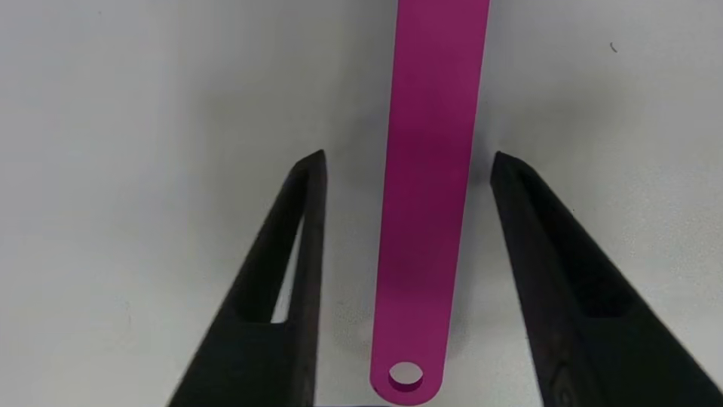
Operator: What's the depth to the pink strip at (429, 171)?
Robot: around 4.2 in
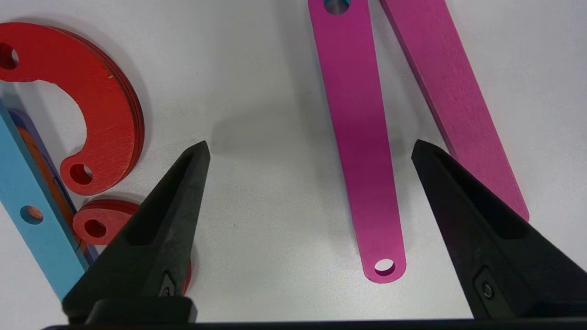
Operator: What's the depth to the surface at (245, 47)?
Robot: around 4.6 in
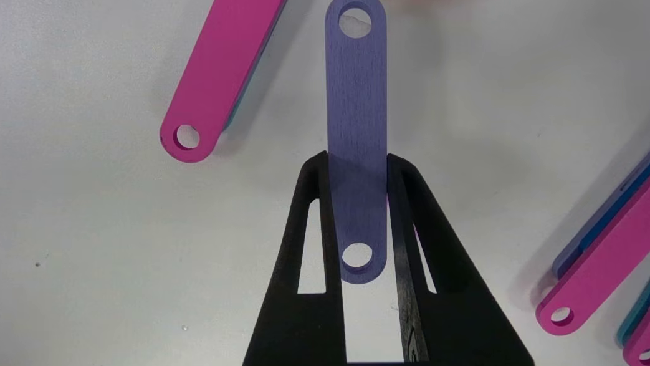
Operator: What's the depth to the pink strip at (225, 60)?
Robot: around 5.5 in
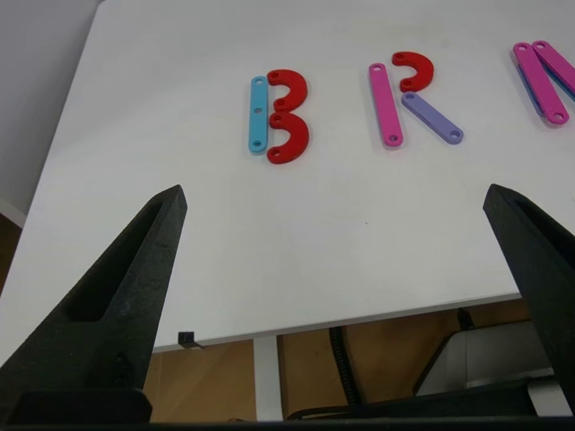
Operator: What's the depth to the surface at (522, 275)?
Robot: around 3.9 in
